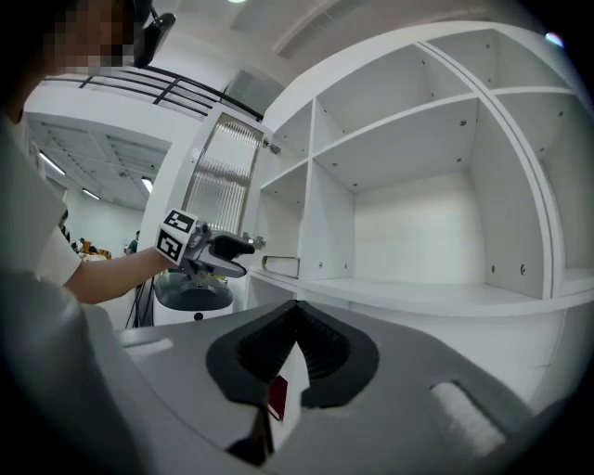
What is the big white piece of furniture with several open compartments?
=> A shelving unit
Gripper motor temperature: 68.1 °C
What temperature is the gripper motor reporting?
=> 68.1 °C
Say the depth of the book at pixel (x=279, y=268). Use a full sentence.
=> Measured from the camera, the book at pixel (x=279, y=268) is 0.347 meters away.
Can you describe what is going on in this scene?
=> A person in a light-coloured top stands at the left, with an arm reaching out toward a gripper device that has black and white square markers on it. A large, mostly empty white shelving unit fills the right side, and the camera's own dark gripper jaws are in the foreground. Behind them is a bright room with a dark railing above and ceiling lights.
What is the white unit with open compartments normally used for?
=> It is used for storing or displaying things such as books.
